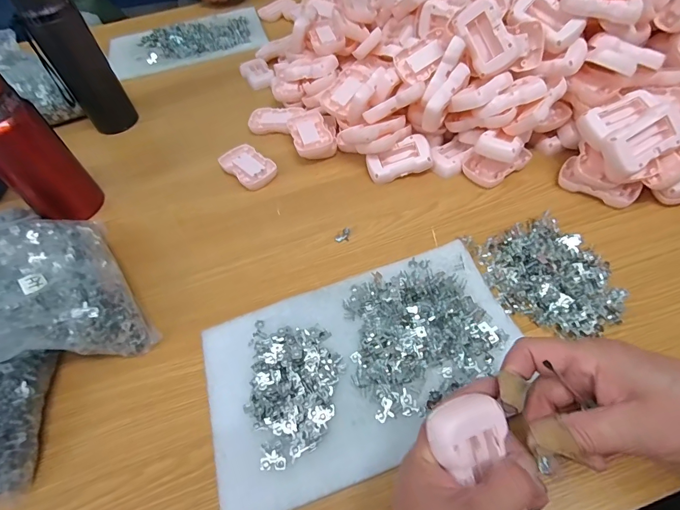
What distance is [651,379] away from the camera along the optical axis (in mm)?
217

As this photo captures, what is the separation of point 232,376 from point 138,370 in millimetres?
108

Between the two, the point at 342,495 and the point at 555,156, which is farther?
the point at 555,156

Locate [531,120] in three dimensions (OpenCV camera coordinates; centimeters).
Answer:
(24.0, -16.8, 47.8)

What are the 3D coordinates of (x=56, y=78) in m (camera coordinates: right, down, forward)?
(-0.455, -0.285, 0.615)

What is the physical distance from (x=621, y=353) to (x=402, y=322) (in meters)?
0.187

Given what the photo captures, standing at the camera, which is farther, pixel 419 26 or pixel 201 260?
pixel 419 26

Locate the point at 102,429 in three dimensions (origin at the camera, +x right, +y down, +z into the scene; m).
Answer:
(-0.226, 0.165, 0.363)

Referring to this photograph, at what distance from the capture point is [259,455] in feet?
1.078

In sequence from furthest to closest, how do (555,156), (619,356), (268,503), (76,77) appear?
(76,77) → (555,156) → (268,503) → (619,356)

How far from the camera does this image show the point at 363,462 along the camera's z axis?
0.323 metres

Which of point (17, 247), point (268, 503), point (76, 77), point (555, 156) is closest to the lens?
point (268, 503)

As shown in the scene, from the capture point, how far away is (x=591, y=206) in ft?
1.582

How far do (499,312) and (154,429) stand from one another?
1.171ft

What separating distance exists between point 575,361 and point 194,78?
2.656 ft

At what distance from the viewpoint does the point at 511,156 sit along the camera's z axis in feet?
1.568

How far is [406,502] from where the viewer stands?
228 millimetres

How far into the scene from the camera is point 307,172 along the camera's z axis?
1.848 feet

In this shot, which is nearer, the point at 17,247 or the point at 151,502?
the point at 151,502

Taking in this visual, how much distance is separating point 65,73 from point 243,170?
34.2cm

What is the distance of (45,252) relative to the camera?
42.5 cm

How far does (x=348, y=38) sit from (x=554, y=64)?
329 mm

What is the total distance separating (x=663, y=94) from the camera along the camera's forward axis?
0.483m
